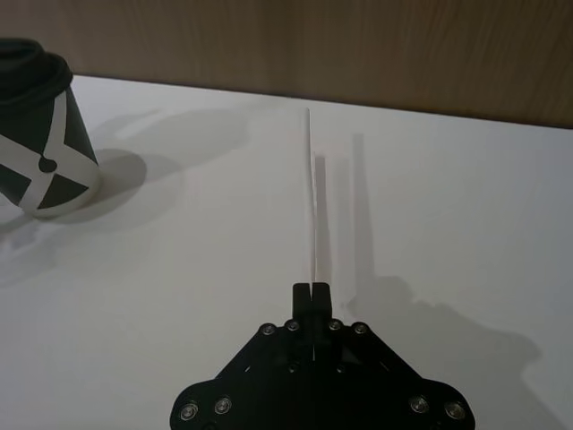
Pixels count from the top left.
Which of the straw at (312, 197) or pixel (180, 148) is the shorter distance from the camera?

straw at (312, 197)

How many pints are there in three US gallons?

There are 24 US pints in three US gallons.

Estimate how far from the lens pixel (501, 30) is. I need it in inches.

11.2

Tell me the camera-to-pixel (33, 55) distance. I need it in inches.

7.9

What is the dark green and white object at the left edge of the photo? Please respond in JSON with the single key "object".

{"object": "cup"}

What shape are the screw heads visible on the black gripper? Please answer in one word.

Round

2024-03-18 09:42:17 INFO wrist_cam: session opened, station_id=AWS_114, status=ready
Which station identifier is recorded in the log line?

Station AWS_114

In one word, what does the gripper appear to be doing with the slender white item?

Holding

